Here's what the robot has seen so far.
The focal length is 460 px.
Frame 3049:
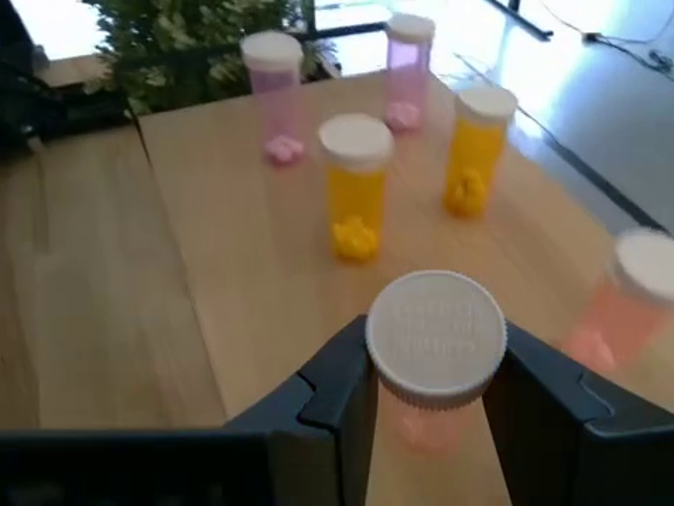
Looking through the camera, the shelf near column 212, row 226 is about 8.8 inches away.
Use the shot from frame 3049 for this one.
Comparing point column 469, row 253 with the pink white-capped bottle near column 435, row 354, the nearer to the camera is the pink white-capped bottle near column 435, row 354.
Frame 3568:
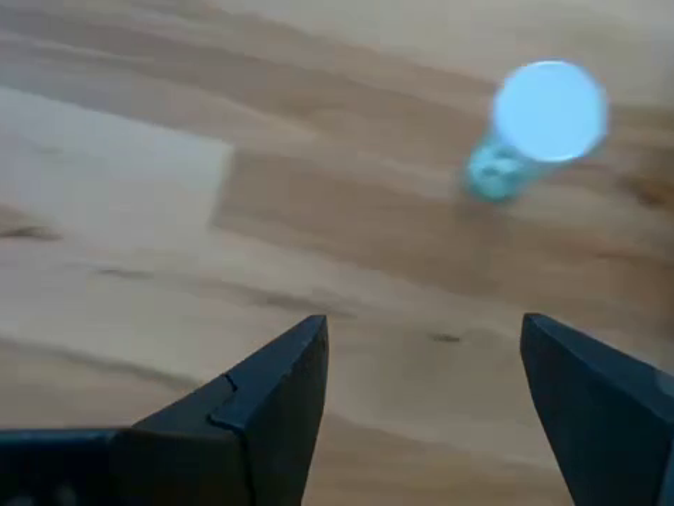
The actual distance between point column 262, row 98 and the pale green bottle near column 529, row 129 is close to 4.3 inches.
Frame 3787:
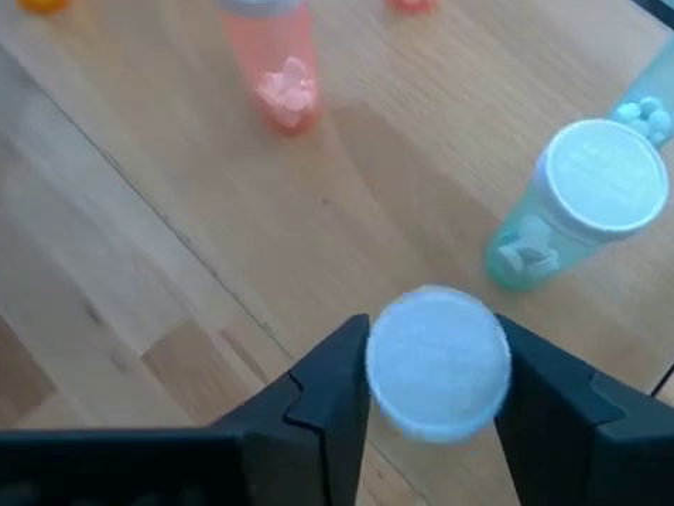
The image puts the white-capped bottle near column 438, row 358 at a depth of 3.1 inches.
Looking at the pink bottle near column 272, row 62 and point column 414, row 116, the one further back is point column 414, row 116.
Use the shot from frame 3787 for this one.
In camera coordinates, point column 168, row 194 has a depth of 6.3 inches.
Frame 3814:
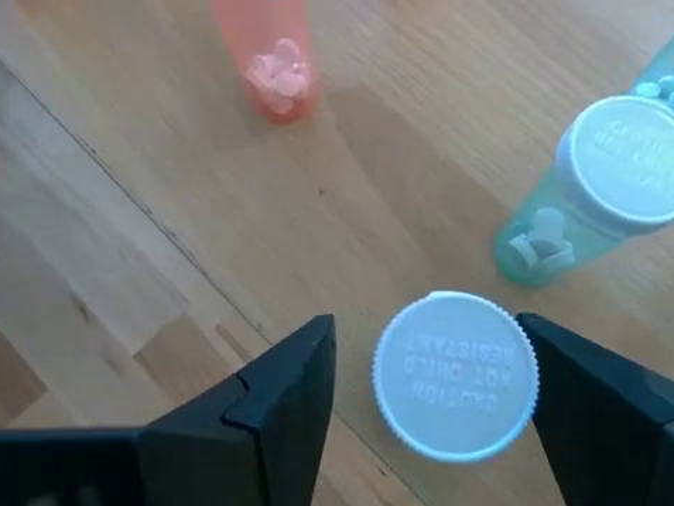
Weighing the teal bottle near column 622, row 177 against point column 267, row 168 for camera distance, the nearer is the teal bottle near column 622, row 177.
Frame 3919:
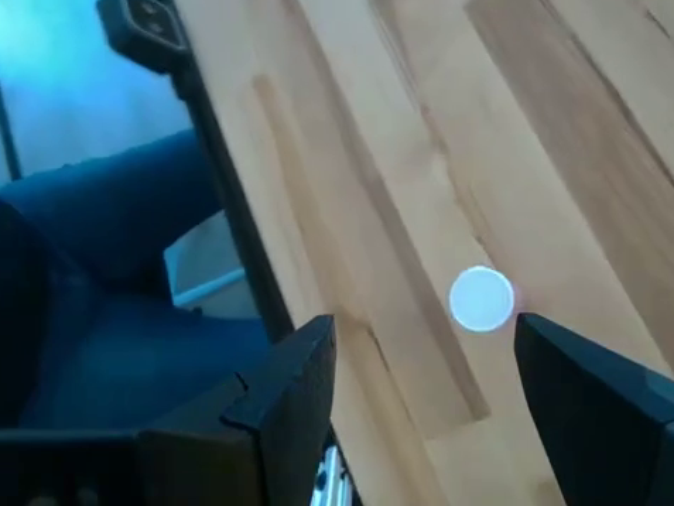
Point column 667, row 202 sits 8.1 inches from the camera.
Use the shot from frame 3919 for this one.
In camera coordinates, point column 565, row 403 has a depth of 3.1 inches.
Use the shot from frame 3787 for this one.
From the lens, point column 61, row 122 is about 13.7 inches away.
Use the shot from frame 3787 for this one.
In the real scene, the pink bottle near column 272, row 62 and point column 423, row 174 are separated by 2.4 inches, point to point.
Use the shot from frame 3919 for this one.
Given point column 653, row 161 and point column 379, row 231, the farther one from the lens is point column 379, row 231.
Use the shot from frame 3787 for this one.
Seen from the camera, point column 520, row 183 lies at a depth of 6.2 inches.
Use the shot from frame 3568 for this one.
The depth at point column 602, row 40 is 6.9 inches.
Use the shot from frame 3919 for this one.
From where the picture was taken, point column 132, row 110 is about 68.0 inches away.
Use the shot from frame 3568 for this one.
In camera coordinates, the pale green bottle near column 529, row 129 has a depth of 4.4 inches.
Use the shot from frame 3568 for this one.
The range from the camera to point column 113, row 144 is 7.4 inches.
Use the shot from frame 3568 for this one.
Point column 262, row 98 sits 7.2 inches from the camera.
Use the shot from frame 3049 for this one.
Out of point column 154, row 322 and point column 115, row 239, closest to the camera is point column 154, row 322.
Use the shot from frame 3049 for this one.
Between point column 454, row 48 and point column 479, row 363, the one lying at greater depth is point column 454, row 48.
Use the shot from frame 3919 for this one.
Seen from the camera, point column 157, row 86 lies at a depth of 65.6 inches.
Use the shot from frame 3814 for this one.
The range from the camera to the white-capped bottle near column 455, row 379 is 2.8 inches.
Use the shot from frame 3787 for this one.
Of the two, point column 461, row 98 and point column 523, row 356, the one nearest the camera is point column 523, row 356.
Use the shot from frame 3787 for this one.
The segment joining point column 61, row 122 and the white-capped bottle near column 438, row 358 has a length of 14.2 inches.
